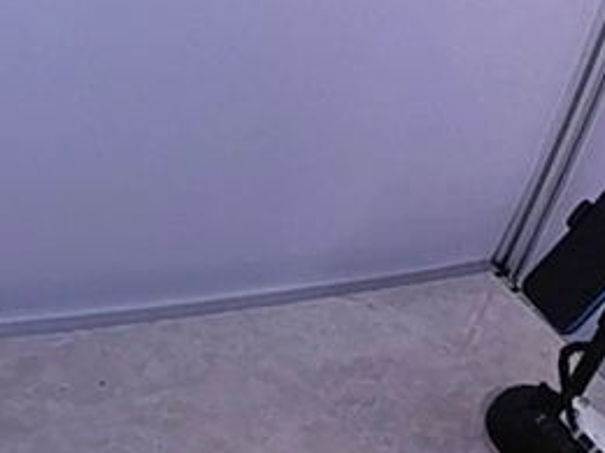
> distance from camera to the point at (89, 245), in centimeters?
roughly 64.9 cm
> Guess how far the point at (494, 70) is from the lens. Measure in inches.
roughly 31.2 in
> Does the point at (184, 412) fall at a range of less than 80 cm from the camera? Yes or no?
yes
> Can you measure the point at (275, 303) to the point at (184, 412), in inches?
roughly 7.0 in
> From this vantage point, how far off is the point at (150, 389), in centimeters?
roughly 61.5 cm
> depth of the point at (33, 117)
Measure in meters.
roughly 0.558 m
